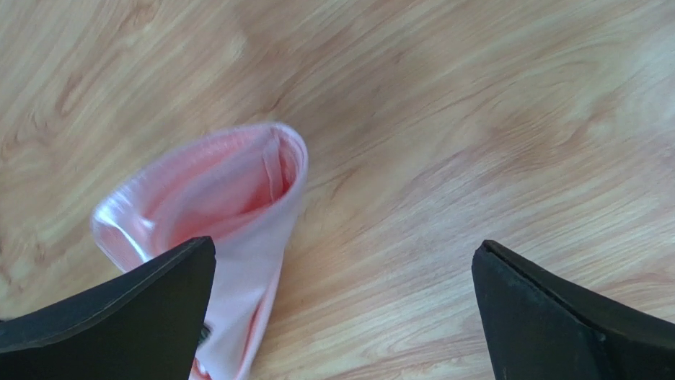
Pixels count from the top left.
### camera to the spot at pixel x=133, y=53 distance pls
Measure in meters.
0.348 meters

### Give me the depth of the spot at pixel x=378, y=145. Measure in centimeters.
26.9 centimeters

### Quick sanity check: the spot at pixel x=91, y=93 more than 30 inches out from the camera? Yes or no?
no

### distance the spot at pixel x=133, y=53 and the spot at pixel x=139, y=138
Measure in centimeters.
6.3 centimeters

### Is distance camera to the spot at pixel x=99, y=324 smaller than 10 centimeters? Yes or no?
yes

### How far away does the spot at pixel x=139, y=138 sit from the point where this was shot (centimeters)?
36.5 centimeters

